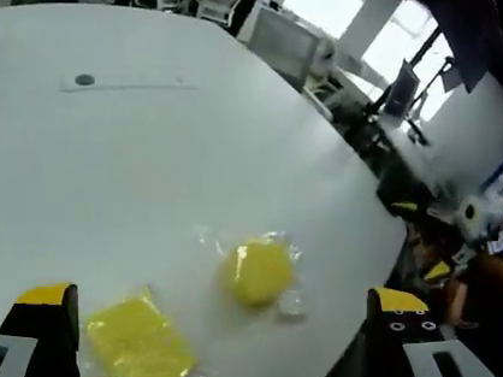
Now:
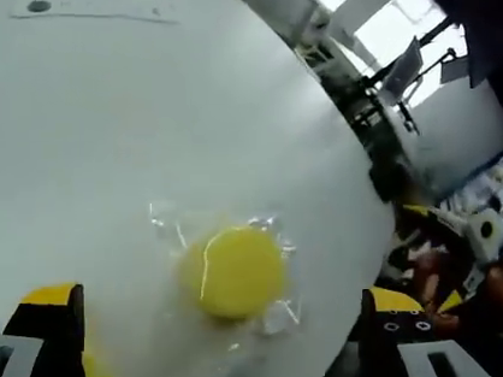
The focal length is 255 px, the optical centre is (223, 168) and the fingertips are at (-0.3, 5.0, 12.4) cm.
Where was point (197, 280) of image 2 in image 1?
[232, 271]
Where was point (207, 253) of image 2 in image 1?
[237, 253]
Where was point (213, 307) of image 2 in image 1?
[244, 291]
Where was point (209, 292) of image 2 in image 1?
[241, 279]
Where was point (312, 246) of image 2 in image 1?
[322, 259]
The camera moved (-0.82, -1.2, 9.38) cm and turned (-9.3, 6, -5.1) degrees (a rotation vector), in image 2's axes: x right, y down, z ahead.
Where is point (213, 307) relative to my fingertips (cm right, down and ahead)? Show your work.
In image 1: (244, 291)
Lens distortion: large, but it has little effect on this depth
Corrected for the turn = (244, 291) rotated by (9.3, -6, 5.1) degrees = (208, 243)
Disparity in y = 243 - 307 = -64 px
Pixels from centre = 243 - 168 = 75 px
Depth = (focal length * move down - pixels from centre * move ahead) / disparity = (255 * (-1.2) - 75 * 9.38) / (-64) = (-306 - 703.5) / (-64) = -1009.5 / (-64) = 15.8 cm
Right of the camera: about -0.7 cm
Down from the camera: about 9.6 cm
From the fingertips = (right, down, depth) - fingertips = (-0.7, 9.6, 15.8) - (-0.3, 5.0, 12.4) = (-0.4, 4.6, 3.4) cm
Would closing now pinch that exact spot? no
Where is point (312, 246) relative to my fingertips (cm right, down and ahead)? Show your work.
In image 1: (322, 259)
Lens distortion: too large to triangulate
Depth: about 30.4 cm
Right of the camera: about 11.5 cm
Down from the camera: about 10.0 cm
From the fingertips = (right, down, depth) - fingertips = (11.5, 10.0, 30.4) - (-0.3, 5.0, 12.4) = (11.8, 5.0, 18.0) cm
Would closing now pinch that exact spot? no
